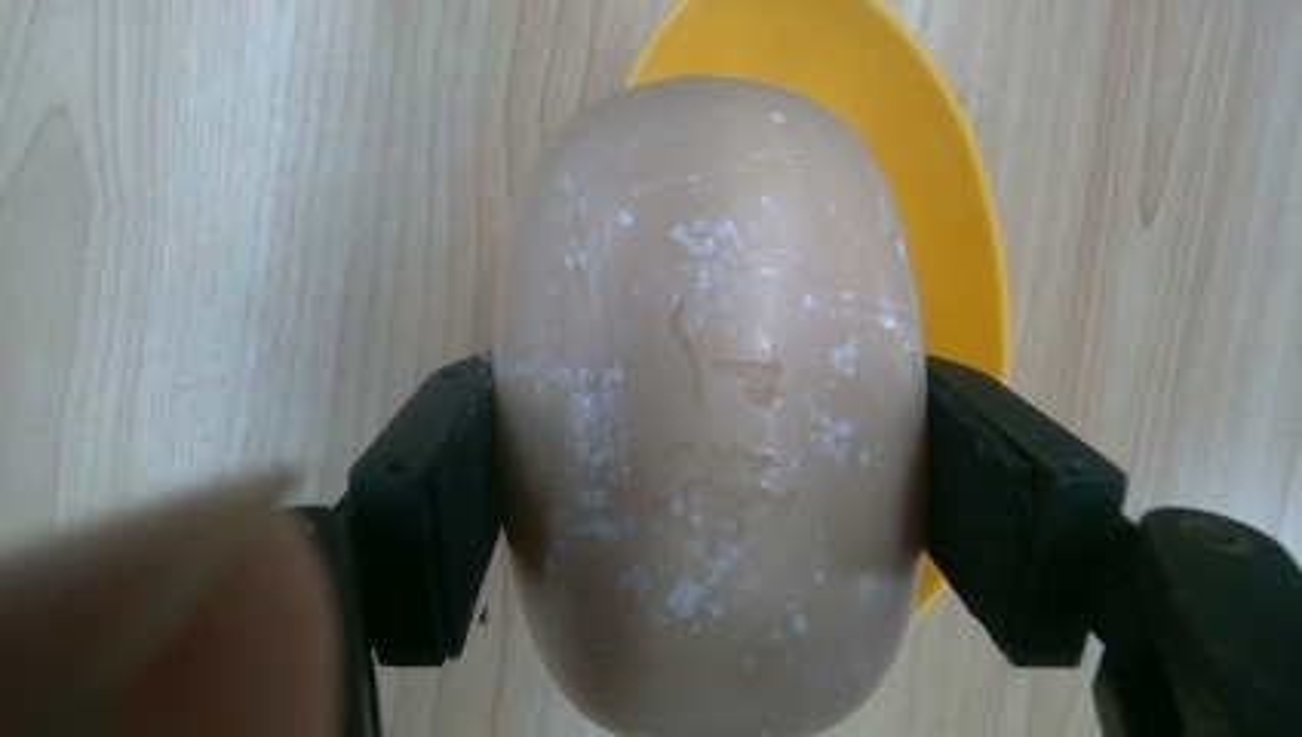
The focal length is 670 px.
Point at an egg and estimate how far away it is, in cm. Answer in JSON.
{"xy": [710, 376], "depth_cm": 7.2}
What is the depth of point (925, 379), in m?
0.09
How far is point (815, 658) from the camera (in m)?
0.08
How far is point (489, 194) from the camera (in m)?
0.17
